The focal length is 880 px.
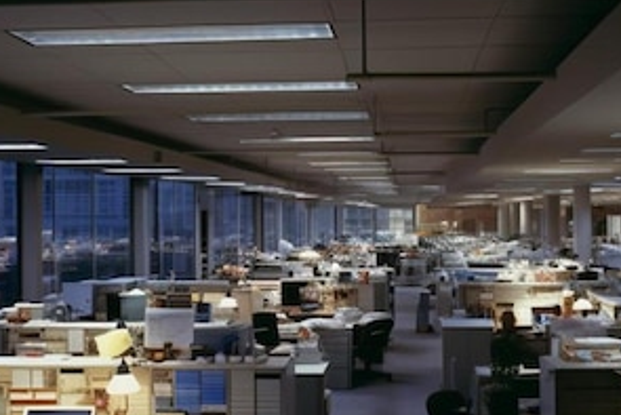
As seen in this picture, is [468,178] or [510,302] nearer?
[510,302]

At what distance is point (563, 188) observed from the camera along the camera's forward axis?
21.7 metres

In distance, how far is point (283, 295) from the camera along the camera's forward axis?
14629 mm

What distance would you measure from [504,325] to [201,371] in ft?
20.5

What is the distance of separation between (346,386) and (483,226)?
1989 inches

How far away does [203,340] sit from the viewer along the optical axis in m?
5.83

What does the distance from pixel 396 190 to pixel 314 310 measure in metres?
14.0

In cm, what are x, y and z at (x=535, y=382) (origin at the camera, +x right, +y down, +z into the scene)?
(206, 159, 785)

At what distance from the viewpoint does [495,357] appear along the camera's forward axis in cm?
744

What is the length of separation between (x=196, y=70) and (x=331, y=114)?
2741mm

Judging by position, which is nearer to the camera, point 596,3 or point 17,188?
point 596,3

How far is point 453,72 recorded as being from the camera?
6.66 m

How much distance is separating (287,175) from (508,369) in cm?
1270

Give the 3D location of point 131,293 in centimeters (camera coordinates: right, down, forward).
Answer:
(-213, 104, 1058)

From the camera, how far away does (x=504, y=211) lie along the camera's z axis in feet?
168

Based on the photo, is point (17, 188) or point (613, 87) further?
point (17, 188)

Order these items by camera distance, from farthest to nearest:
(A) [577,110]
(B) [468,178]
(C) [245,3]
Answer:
1. (B) [468,178]
2. (A) [577,110]
3. (C) [245,3]

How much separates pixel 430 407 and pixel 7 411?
338 cm

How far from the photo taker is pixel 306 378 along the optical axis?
7.42m

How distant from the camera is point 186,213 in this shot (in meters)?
22.2

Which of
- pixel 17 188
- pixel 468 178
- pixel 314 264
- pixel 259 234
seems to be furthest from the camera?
pixel 259 234

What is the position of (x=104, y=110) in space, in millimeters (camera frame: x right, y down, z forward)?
(-1880, -876, 8267)

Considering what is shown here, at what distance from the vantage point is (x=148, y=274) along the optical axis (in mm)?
18526
